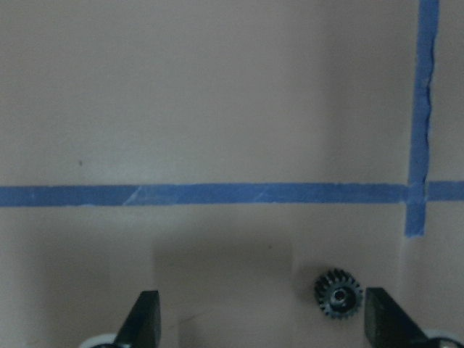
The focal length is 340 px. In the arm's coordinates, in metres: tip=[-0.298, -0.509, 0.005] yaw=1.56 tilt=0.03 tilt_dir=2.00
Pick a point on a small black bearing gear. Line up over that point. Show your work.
Small black bearing gear: pixel (338, 293)
Going straight down, the gripper lands at: (258, 288)
Gap right in the image ≈ 0.040 m
Gap up in the image ≈ -0.003 m
Image right, in the arm's axes = (cos(yaw), sin(yaw)) = (cos(1.56), sin(1.56)) = (0.011, 1.000)
Image up, in the arm's axes = (-sin(yaw), cos(yaw)) = (-1.000, 0.011)
Move = gap right × image right + gap up × image up = 0.040 × (0.011, 1.000) + (-0.003) × (-1.000, 0.011) = (0.003, 0.040) m
Goal = tip + move = (-0.298, -0.509) + (0.003, 0.040) = (-0.295, -0.469) m
Length of the move = √(0.003² + 0.040²) = 0.040 m
Lined up already (within 0.02 m)? 0.040 ≥ 0.02, so no
